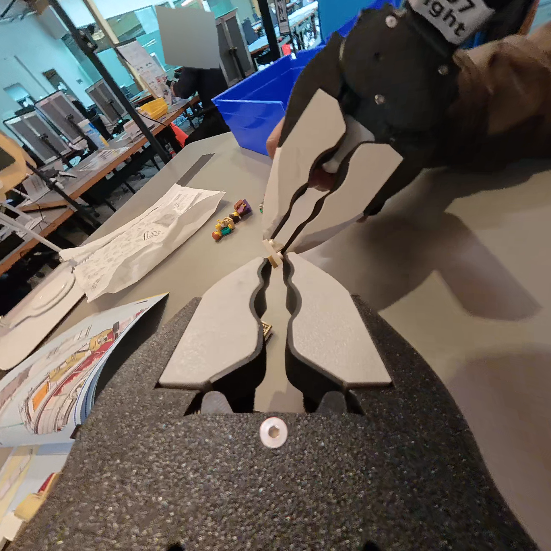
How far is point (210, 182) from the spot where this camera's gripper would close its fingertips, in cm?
40.6

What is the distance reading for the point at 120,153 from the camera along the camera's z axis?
1.605m

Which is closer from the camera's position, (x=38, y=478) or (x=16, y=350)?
(x=38, y=478)

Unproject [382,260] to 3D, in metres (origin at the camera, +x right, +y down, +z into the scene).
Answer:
(0.102, -0.014, 0.221)

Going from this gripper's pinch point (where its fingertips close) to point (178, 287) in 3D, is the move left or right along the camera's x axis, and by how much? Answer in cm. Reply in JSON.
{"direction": "left", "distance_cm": 12.6}

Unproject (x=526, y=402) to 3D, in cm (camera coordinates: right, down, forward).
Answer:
(14.1, 7.1, 13.0)

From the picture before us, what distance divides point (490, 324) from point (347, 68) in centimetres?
18.7

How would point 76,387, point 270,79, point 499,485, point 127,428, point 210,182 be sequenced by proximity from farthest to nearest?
point 270,79 → point 210,182 → point 76,387 → point 499,485 → point 127,428

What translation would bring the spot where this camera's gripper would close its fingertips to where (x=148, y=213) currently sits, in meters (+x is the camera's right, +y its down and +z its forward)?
(-0.263, -0.119, 0.337)

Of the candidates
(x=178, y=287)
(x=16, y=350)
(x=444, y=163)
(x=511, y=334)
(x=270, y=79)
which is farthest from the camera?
(x=270, y=79)

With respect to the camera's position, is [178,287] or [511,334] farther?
[178,287]

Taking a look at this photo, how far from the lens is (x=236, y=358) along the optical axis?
0.229 feet

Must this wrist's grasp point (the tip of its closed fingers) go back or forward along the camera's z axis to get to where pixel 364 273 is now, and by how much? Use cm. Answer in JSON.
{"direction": "forward", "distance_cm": 7.4}

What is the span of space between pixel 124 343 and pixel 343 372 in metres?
0.287

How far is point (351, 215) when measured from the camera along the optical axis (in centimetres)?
14.0

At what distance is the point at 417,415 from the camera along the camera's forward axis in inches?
2.21

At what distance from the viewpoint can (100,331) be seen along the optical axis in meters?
0.247

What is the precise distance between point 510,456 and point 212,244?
33.3 centimetres

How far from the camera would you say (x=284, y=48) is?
10.675ft

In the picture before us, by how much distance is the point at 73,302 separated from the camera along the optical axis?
358 mm

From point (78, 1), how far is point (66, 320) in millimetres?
8483

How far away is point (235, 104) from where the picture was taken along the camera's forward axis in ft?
1.350

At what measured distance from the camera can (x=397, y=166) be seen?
5.51 inches

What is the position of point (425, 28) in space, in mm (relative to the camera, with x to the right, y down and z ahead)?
(84, -139, 130)

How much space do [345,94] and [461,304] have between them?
16.6 cm

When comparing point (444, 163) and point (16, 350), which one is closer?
point (444, 163)

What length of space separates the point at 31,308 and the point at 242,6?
711.2 centimetres
